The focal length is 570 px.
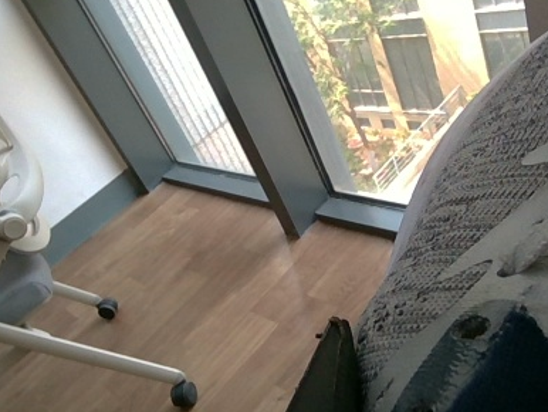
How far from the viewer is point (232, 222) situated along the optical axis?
165.1 centimetres

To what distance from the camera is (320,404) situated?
7.5 cm

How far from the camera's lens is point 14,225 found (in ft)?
2.906

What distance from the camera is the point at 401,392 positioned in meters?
0.071

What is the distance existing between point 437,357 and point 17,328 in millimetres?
992

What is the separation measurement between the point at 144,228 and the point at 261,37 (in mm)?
804

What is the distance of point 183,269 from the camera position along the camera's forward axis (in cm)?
155.0

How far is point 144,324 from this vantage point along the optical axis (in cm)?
140.9

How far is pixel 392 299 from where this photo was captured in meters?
0.095

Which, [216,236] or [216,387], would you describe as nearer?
[216,387]

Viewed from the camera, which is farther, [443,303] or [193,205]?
[193,205]

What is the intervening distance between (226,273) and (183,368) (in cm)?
30.0

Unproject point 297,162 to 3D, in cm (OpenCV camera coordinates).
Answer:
(6.1, -11.0, 144.7)

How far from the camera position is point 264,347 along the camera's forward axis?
1178 mm

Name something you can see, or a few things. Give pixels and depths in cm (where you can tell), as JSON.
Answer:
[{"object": "window", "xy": [389, 10]}, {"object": "wooden floor", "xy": [175, 335], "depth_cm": 132.3}]

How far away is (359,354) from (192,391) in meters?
1.108

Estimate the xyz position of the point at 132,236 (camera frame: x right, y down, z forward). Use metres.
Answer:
(-0.446, 0.097, 1.818)

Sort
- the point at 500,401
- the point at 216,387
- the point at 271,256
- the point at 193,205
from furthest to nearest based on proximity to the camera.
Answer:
the point at 193,205
the point at 271,256
the point at 216,387
the point at 500,401
